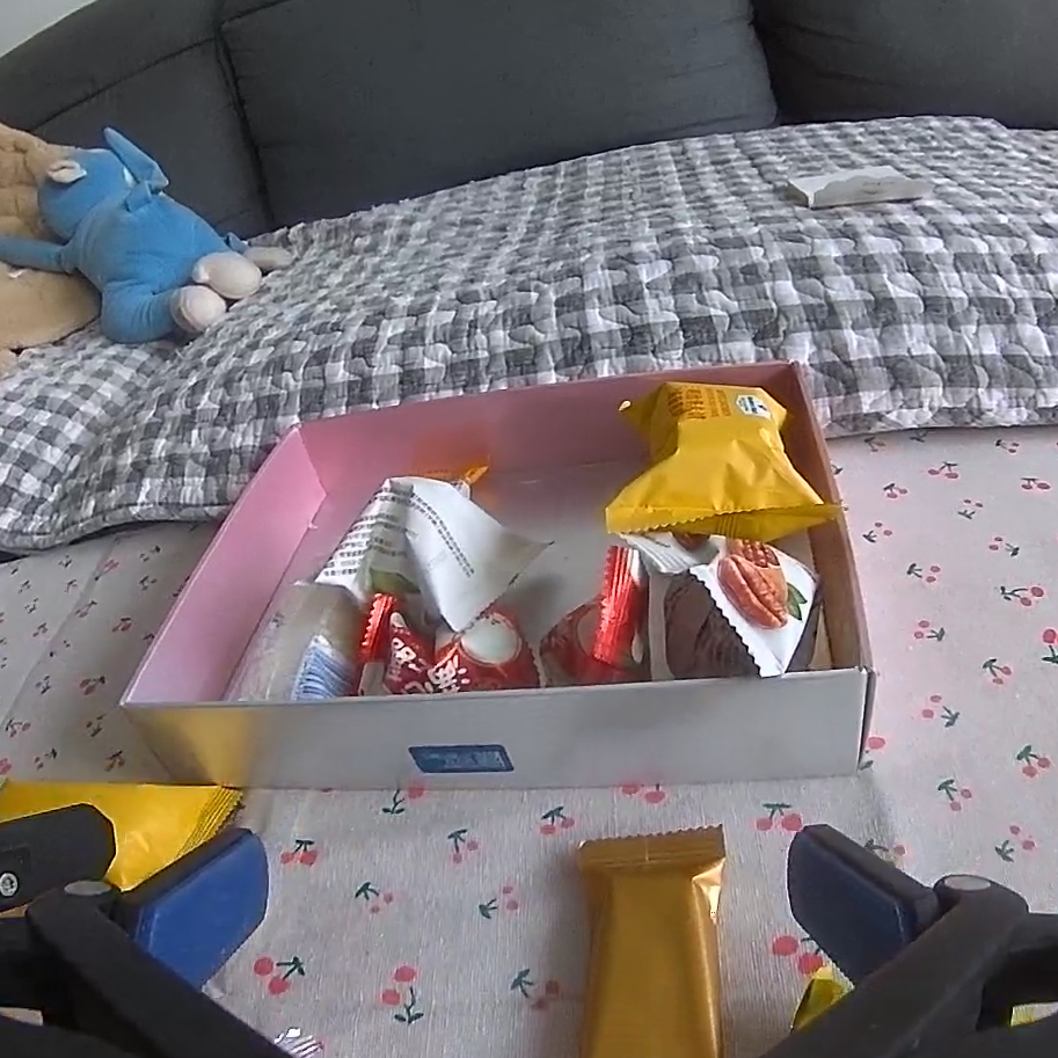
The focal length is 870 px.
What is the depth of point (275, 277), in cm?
71.0
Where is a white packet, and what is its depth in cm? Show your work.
Pixel: (421, 541)
Edge pixels: (361, 515), (492, 602)
Apparent span = sqrt((492 - 361)^2 + (602 - 515)^2) = 157 px
Actual span ≈ 5.9 cm
Distance from the camera = focal length * actual span / apparent span = 870 * 5.9 / 157 = 32.7 cm
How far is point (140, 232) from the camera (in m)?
0.69
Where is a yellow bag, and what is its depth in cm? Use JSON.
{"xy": [723, 473], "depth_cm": 26.9}
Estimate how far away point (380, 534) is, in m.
0.31
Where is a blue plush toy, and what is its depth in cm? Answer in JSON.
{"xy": [163, 274], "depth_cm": 70.0}
